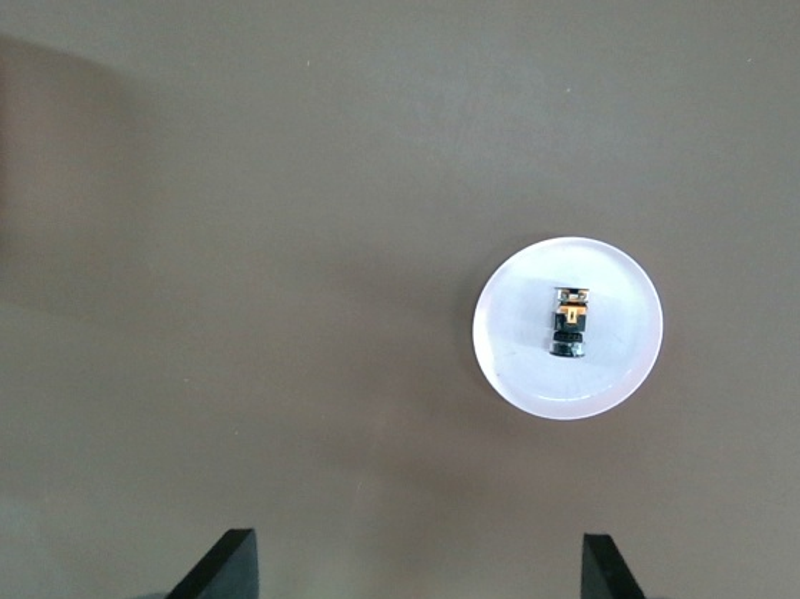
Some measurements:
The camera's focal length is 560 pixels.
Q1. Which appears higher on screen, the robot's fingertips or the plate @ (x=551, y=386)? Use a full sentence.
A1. In the picture, the plate @ (x=551, y=386) appears higher than the robot's fingertips.

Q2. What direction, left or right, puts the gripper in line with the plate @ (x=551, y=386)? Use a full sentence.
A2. Relative to my fingers, the plate @ (x=551, y=386) is on my right.

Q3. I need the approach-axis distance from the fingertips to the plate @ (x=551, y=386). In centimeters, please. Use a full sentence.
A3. The forward distance from the fingertips along the tool axis to the plate @ (x=551, y=386) is 41.0 cm.

